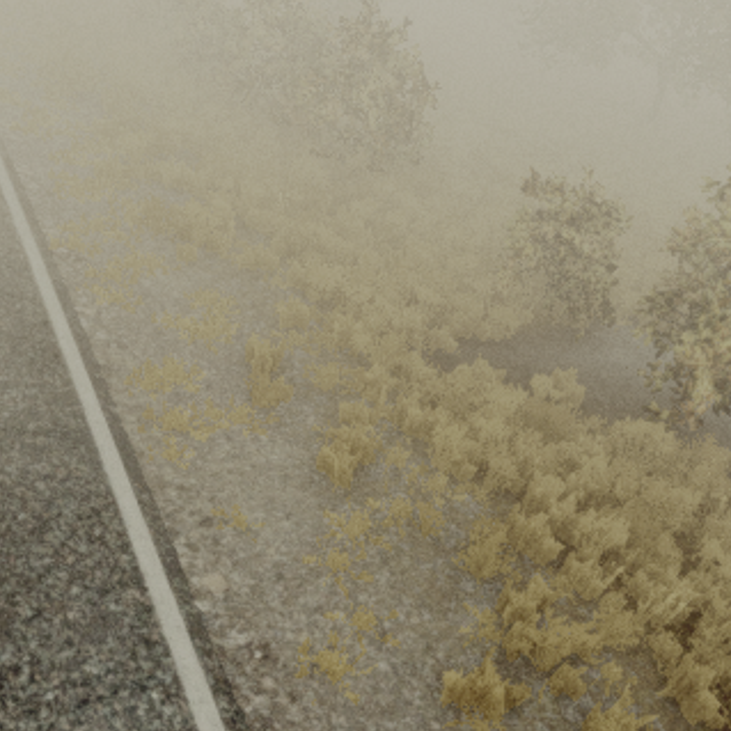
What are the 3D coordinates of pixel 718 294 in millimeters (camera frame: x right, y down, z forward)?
(4472, -845, 9319)

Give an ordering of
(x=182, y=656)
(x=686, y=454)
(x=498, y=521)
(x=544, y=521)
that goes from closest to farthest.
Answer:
(x=182, y=656), (x=498, y=521), (x=544, y=521), (x=686, y=454)

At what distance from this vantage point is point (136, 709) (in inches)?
182

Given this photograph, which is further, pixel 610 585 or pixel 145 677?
pixel 610 585

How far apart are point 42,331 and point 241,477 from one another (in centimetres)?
303

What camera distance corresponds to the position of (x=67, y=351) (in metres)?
8.26

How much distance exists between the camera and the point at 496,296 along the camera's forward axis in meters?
12.9

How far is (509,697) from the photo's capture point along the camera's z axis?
5295 mm

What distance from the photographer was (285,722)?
16.0ft

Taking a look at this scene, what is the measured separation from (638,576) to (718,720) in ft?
5.35

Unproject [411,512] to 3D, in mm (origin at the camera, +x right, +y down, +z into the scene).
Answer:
(458, 1465, 7056)

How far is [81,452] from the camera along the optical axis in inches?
268

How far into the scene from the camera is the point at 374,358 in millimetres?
9681

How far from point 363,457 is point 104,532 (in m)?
2.80

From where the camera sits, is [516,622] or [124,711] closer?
[124,711]

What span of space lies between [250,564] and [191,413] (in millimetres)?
2308

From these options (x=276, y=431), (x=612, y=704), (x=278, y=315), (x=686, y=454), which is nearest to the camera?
(x=612, y=704)

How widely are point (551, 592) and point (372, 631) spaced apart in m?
1.71

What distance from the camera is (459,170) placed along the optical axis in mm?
19457

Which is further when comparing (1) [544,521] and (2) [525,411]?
(2) [525,411]

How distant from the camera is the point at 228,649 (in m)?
5.34

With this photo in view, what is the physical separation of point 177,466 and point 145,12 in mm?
21016
